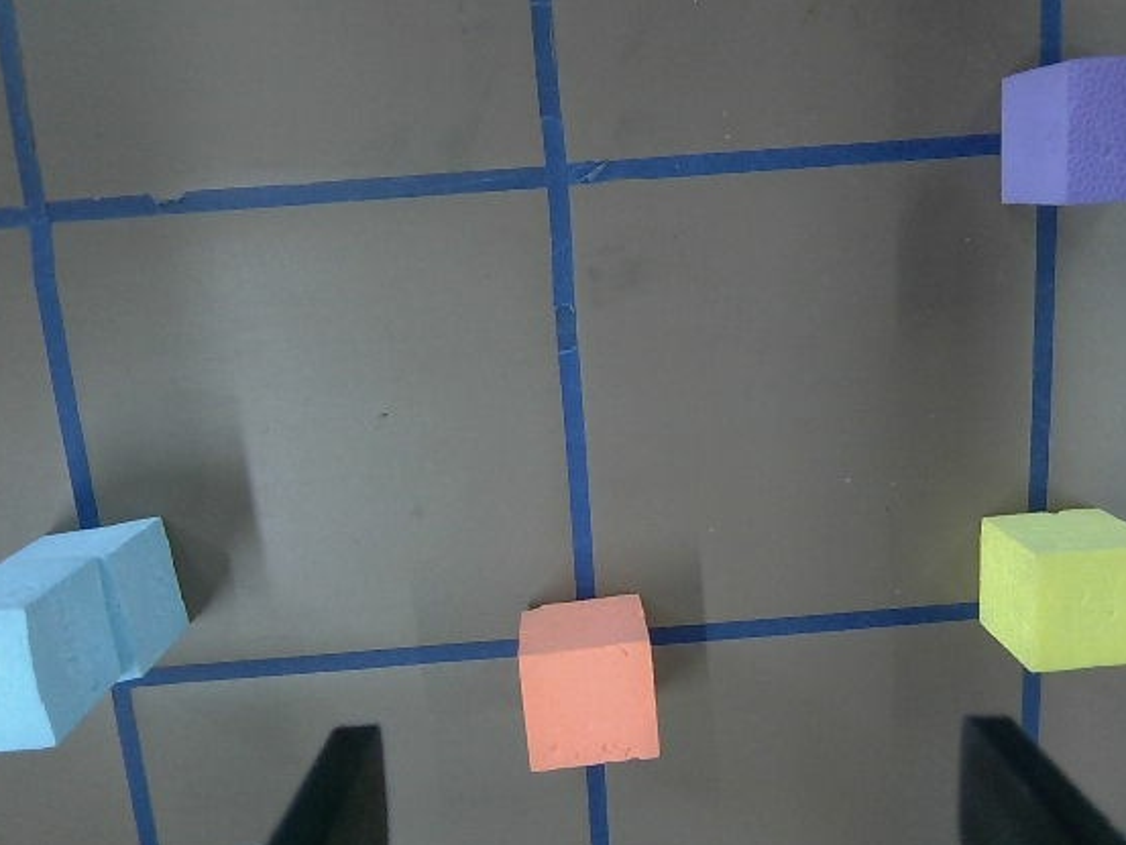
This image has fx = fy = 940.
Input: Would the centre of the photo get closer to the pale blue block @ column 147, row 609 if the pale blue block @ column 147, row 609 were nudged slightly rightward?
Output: yes
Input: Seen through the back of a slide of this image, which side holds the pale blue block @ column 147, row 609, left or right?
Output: right
